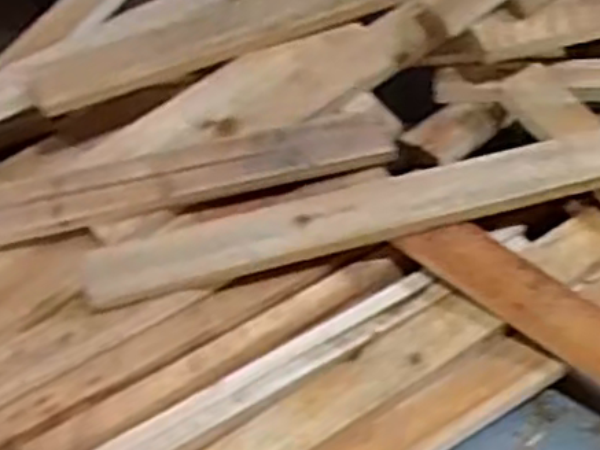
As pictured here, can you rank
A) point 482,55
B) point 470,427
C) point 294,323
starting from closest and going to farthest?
point 470,427
point 294,323
point 482,55

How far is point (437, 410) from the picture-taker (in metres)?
0.66

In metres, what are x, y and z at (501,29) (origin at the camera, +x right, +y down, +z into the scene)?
(0.188, -0.181, 0.821)

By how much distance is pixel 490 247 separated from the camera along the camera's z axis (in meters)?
0.70

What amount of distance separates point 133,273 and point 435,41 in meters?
0.37

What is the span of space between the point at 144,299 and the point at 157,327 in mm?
24

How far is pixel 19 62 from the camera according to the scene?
0.89m

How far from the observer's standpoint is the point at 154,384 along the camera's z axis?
2.300 feet

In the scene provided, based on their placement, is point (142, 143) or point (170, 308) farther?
point (142, 143)

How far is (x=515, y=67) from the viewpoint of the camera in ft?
2.77

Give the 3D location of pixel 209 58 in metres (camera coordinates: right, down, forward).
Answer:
(-0.083, -0.154, 0.843)

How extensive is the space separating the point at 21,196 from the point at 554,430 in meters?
0.48

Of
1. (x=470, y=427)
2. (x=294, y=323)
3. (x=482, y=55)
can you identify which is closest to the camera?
(x=470, y=427)

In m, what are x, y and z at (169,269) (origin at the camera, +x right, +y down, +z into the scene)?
(-0.104, 0.036, 0.715)

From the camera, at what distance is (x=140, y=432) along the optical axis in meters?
0.66

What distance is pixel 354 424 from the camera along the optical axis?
26.06 inches

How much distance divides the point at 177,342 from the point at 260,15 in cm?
32.6

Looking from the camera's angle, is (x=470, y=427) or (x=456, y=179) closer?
(x=470, y=427)

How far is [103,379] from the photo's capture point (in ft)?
2.29

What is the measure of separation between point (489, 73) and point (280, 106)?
0.21 m

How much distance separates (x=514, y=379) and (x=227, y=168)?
30.2cm

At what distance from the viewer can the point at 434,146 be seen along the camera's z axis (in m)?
0.83

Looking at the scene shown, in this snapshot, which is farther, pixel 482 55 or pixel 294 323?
pixel 482 55
